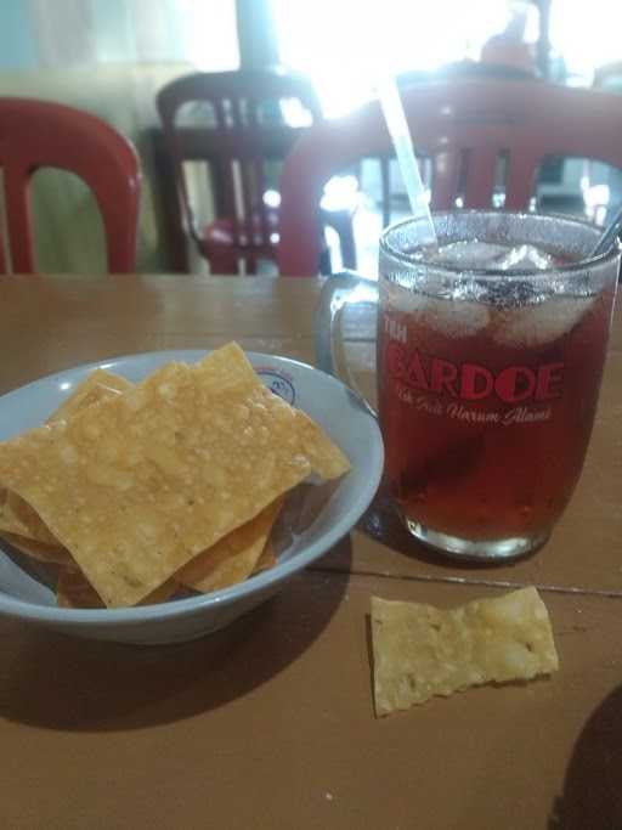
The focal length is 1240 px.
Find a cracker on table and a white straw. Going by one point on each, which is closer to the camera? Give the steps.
Cracker on table: at (457, 645), depth ≈ 44.9 cm
White straw: at (406, 156), depth ≈ 50.2 cm
Compare the depths: 44.9 < 50.2
Closer: cracker on table
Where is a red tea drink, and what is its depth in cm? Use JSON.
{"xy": [487, 408], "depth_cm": 45.0}
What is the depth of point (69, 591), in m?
0.454
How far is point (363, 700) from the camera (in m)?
0.435
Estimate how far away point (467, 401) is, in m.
0.452
